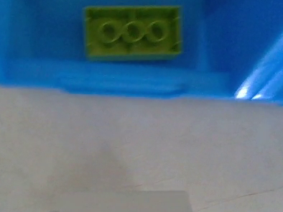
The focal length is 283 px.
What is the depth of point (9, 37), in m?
0.153
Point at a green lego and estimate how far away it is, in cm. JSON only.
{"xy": [132, 32], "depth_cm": 18.8}
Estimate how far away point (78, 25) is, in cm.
20.3
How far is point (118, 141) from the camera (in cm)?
21.7
